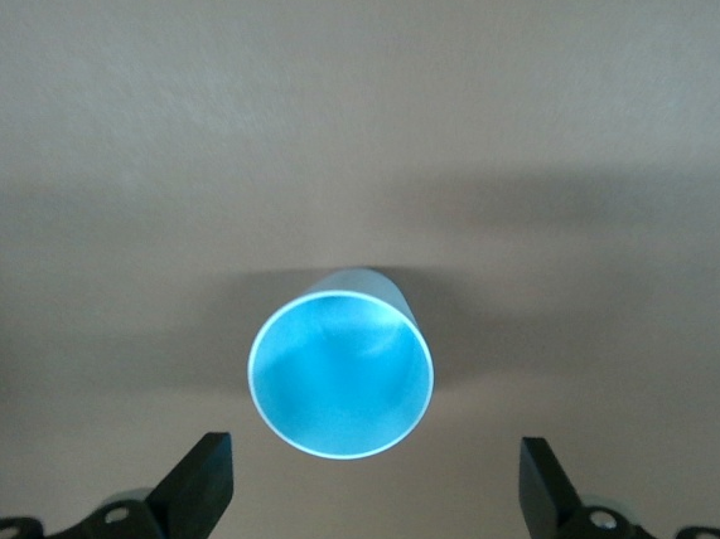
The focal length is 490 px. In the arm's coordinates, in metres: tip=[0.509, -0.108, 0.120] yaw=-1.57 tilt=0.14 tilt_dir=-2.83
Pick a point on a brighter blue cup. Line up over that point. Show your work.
Brighter blue cup: at (341, 368)
Spot straight below the gripper: (379, 339)
Offset right in the picture: about -0.023 m
Offset up in the picture: about -0.013 m
Picture right, in the arm's axes = (cos(yaw), sin(yaw)) = (cos(-1.57), sin(-1.57)) = (0.001, -1.000)
Picture up, in the arm's axes = (-sin(yaw), cos(yaw)) = (1.000, 0.001)
Move = offset right * picture right + offset up * picture up = -0.023 * (0.001, -1.000) + (-0.013) * (1.000, 0.001) = (-0.013, 0.023) m
New position = tip + move = (0.509, -0.108) + (-0.013, 0.023) = (0.496, -0.085) m
Length of the move = sqrt((-0.013)^2 + 0.023^2) = 0.026 m
Lined up before the move (within 0.02 m)? 0.026 >= 0.02, so no
